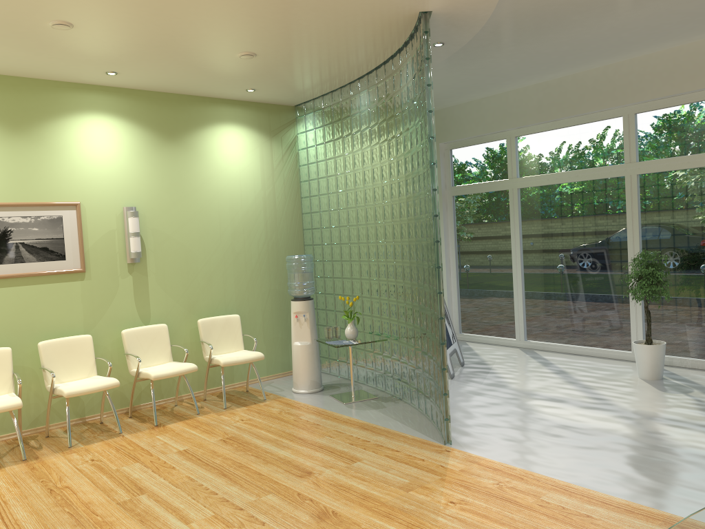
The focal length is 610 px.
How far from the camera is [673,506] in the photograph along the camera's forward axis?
140 inches

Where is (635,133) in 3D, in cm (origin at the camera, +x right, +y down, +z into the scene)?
(326, -152, 705)

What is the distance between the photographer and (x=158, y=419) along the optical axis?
601 cm

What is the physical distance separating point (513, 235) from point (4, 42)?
248 inches

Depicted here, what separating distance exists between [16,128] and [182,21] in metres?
2.24

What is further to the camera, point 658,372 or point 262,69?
point 658,372

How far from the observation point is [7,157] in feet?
18.5

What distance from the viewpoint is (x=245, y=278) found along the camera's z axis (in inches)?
284

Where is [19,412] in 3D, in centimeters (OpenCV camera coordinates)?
(-291, 130, 533)

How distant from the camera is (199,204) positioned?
685 cm

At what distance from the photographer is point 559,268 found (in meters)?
7.96

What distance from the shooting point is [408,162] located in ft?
18.2

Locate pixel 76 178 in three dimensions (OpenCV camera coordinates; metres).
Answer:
(-2.72, -0.85, 6.02)

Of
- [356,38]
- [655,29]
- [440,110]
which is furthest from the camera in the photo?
[440,110]

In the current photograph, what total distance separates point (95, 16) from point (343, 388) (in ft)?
14.2

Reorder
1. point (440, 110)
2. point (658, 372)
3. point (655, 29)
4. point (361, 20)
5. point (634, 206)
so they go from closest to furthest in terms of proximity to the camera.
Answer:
point (361, 20) < point (655, 29) < point (658, 372) < point (634, 206) < point (440, 110)

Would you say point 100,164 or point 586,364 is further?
point 586,364

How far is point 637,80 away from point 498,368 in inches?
144

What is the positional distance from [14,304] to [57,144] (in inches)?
62.3

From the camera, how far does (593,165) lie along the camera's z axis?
7487 mm

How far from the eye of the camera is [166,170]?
6607 millimetres

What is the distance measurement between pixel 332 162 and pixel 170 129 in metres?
1.83

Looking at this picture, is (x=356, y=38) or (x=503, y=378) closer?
(x=356, y=38)
